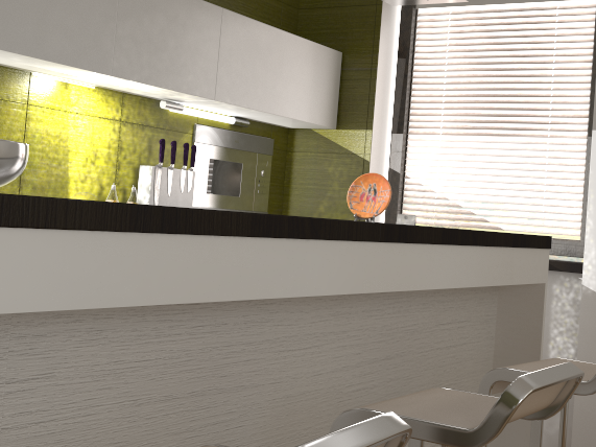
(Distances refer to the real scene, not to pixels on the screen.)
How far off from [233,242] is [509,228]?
2983 millimetres

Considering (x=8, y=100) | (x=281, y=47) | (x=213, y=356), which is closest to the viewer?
(x=213, y=356)

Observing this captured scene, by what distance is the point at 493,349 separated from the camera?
3.89 meters

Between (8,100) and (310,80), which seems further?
(310,80)

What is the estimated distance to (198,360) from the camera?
231 centimetres

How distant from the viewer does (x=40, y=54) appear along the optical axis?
135 inches

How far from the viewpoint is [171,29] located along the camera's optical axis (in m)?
3.99

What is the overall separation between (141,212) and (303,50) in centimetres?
315

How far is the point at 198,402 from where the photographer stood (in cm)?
232

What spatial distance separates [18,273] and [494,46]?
1355cm

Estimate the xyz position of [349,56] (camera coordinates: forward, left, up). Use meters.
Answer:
(5.12, -0.29, 0.93)

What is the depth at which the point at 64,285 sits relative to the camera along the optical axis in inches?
65.7

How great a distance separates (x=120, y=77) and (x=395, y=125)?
1847 mm

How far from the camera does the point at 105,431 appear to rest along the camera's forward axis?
2069mm

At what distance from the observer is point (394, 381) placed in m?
3.17

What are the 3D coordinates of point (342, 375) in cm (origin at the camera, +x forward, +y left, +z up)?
(288, -14, -47)

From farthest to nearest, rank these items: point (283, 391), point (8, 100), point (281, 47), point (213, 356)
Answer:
point (281, 47) → point (8, 100) → point (283, 391) → point (213, 356)

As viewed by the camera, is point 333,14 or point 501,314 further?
point 333,14

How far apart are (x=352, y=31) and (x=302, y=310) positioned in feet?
9.17

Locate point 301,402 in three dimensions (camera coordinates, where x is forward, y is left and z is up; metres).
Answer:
(2.70, -0.01, -0.51)

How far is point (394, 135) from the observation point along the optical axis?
512cm

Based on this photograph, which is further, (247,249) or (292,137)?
(292,137)

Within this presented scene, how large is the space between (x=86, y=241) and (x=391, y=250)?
1.16 m
